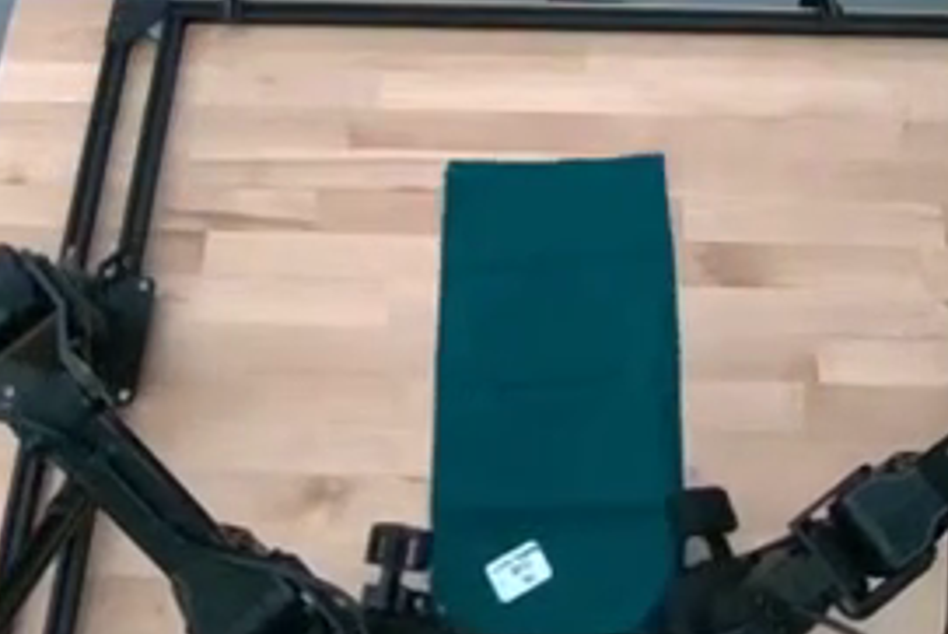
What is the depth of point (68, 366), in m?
0.652
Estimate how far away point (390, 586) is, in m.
0.866
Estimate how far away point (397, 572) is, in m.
0.860
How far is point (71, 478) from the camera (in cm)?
65.2
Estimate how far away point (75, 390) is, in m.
0.646
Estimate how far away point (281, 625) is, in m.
0.720
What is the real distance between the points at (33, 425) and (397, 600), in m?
0.348
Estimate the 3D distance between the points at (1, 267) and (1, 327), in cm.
3.6
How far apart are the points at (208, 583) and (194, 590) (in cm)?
0.9
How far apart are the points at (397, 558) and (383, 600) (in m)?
0.035
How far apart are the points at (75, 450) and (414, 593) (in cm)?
32.6
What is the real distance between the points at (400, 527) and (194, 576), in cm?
20.9
